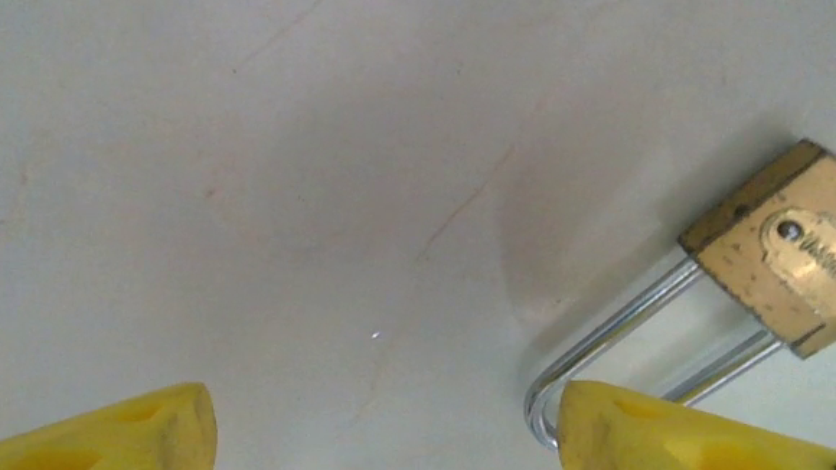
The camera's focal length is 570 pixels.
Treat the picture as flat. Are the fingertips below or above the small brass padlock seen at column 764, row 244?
The fingertips appear below the small brass padlock seen at column 764, row 244 in the picture.
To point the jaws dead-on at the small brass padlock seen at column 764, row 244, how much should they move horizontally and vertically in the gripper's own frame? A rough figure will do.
Right: 2 inches, up: 1 inch.
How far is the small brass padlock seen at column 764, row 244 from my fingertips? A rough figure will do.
3 inches.
